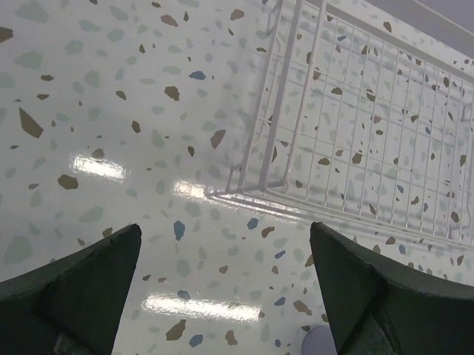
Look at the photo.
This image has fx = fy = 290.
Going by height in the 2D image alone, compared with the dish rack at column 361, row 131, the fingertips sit lower.
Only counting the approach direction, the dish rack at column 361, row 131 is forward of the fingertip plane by 10 inches.
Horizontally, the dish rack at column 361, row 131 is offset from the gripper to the right.
